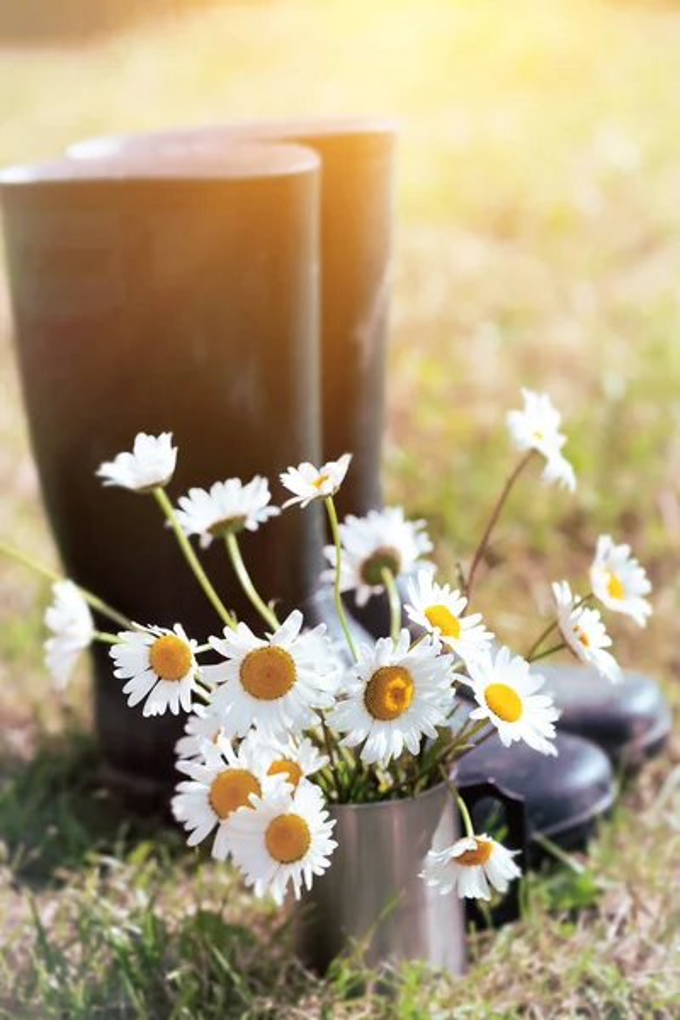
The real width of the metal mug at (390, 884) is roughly 81 mm.
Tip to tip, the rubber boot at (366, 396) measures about 389 mm.
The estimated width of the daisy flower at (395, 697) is 50 mm.
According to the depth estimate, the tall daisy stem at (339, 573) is 862 mm from the camera.
